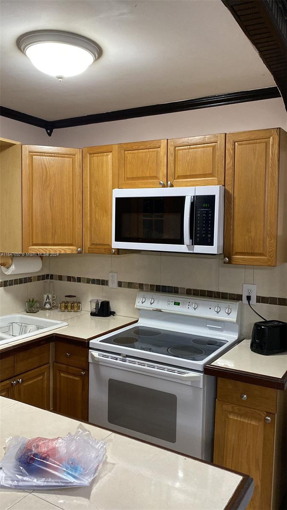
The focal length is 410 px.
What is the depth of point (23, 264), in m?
3.113
